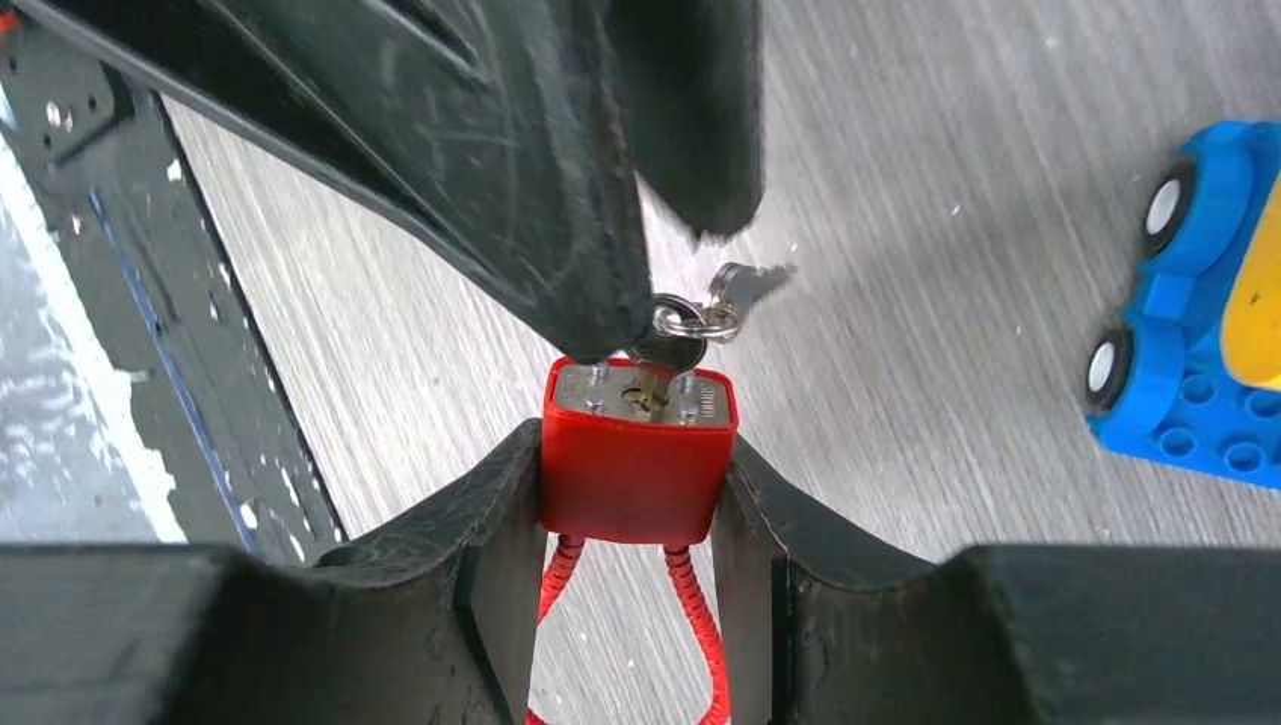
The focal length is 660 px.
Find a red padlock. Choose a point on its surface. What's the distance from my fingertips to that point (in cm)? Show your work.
Where the fingertips would meet: pixel (630, 438), depth ≈ 14.9 cm
Red padlock: pixel (633, 461), depth ≈ 11.1 cm
Forward = object depth - fingertip depth = 11.1 - 14.9 = -3.8 cm
Right of the fingertips ≈ 0.1 cm
Down from the fingertips ≈ 0.0 cm
Distance = √(forward² + right² + down²) = √((-3.8)² + 0.1² + 0.0²) = 3.8 cm
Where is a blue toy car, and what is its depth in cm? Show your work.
Location: (1185, 363)
Edges: (1182, 147), (1182, 465)
Apparent span = 465 - 147 = 318 px
Actual span ≈ 9.0 cm
Distance = focal length · actual span / apparent span = 660 · 9.0 / 318 = 18.7 cm
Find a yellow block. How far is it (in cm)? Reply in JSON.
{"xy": [1251, 316], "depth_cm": 15.2}
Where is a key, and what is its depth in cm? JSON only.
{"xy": [745, 283], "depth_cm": 23.6}
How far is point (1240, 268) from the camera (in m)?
0.165
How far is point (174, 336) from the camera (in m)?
0.337
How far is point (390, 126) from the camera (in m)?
0.072
